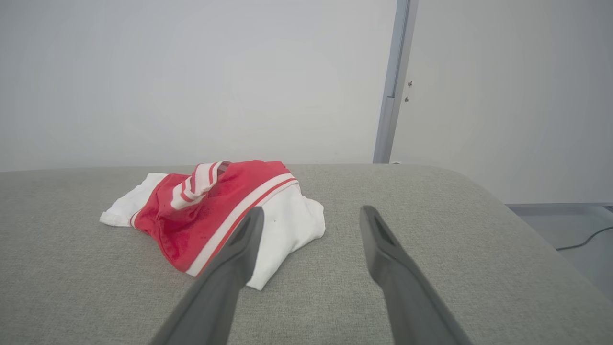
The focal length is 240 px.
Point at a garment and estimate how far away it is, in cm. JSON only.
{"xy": [188, 209], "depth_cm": 22.8}
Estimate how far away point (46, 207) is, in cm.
32.3
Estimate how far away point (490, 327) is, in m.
0.190
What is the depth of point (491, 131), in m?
0.655
